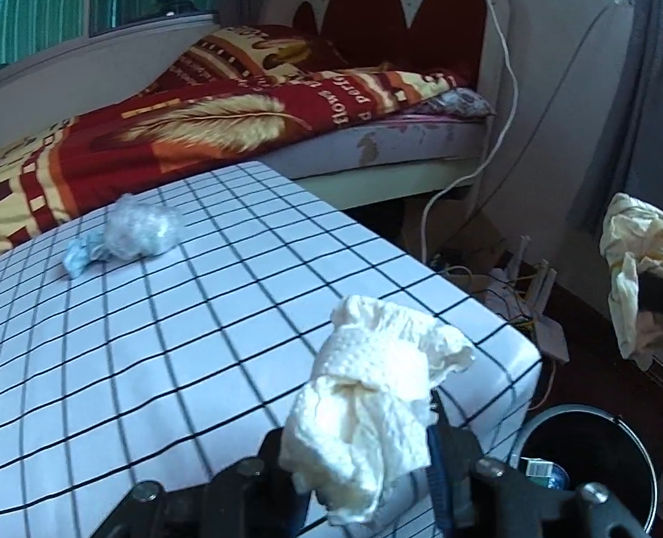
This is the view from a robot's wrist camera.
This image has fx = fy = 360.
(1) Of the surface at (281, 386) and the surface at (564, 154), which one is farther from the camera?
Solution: the surface at (564, 154)
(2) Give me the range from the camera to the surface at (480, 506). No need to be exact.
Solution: 60 mm
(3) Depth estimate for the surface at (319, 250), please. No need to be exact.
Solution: 332 mm
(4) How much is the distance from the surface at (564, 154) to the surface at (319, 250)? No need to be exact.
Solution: 821 mm
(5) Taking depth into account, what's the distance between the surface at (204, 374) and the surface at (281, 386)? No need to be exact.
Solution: 53 mm
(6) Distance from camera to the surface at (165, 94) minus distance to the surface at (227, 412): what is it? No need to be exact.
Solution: 680 mm
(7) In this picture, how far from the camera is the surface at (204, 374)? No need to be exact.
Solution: 214 mm
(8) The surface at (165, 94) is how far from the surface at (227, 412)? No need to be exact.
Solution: 999 mm
